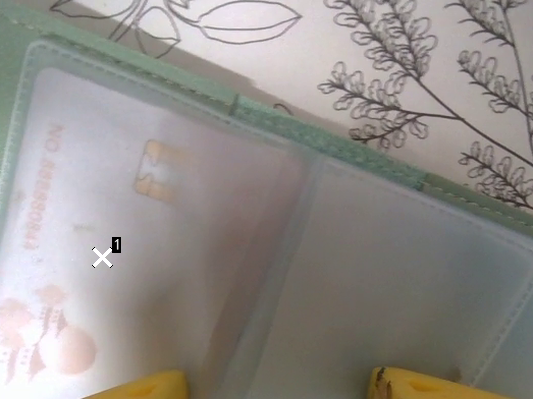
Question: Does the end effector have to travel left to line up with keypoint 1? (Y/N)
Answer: Y

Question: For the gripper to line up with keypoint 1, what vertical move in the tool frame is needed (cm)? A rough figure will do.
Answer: up by 3 centimeters

